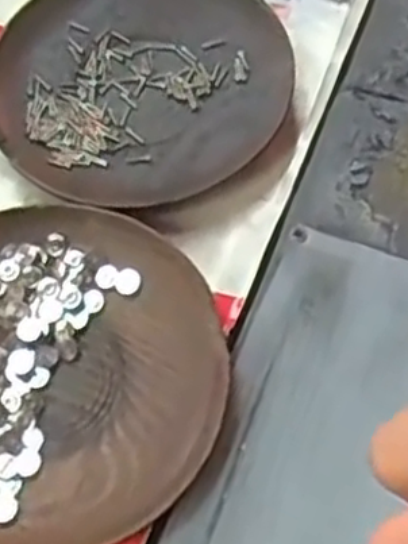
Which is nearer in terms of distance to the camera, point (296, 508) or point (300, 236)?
point (296, 508)

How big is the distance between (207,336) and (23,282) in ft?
0.215

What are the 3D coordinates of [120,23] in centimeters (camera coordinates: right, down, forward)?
(-3.4, -10.2, 36.4)

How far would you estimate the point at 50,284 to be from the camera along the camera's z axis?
30.9cm

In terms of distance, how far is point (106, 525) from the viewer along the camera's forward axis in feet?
0.897

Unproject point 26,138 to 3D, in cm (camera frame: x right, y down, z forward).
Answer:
(-6.7, -5.0, 33.7)

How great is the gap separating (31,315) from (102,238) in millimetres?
36

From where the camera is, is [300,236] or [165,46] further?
[165,46]

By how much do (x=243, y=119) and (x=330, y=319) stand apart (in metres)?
0.084

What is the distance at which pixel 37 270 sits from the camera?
31.1 centimetres

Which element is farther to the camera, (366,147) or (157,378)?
(366,147)

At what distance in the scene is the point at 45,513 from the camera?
0.278 meters

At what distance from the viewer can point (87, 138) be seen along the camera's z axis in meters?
0.339

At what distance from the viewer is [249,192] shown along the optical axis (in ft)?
1.096

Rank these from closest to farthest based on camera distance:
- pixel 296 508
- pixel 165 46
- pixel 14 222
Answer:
1. pixel 296 508
2. pixel 14 222
3. pixel 165 46

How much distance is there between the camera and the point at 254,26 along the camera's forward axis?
0.353 meters

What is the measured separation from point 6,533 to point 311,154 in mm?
171

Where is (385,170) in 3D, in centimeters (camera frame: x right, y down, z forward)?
(6.7, -3.8, 34.1)

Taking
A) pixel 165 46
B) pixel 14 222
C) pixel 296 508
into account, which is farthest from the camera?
pixel 165 46

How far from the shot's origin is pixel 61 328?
0.996 ft

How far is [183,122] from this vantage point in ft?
1.130

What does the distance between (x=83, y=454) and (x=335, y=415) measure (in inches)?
3.12

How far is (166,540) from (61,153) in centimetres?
14.3
